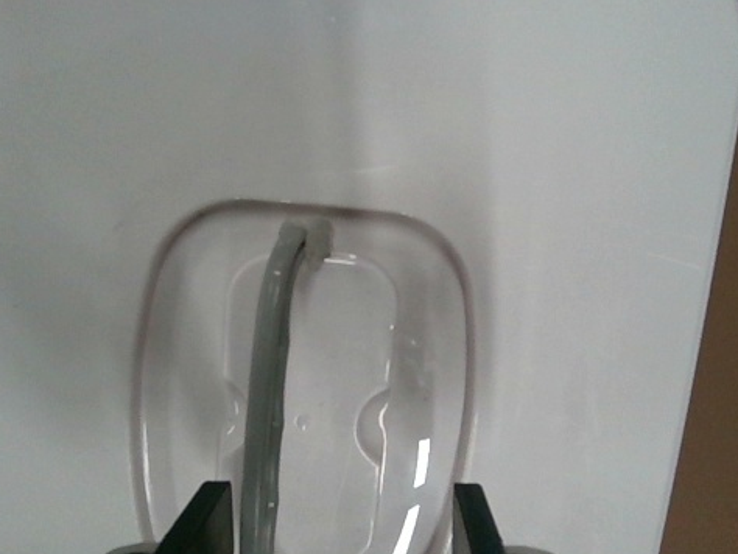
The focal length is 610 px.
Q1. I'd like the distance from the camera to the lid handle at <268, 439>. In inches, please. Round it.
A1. That's 7 inches.

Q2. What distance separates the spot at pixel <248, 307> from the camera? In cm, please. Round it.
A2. Somewhere near 17 centimeters.

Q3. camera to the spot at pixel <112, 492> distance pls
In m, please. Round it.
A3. 0.18 meters, roughly.

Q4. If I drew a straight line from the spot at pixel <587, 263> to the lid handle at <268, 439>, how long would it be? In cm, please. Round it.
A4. Somewhere around 10 centimeters.

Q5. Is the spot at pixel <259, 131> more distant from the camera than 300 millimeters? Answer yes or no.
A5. No.

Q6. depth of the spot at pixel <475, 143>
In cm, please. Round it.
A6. I'd estimate 16 centimeters.

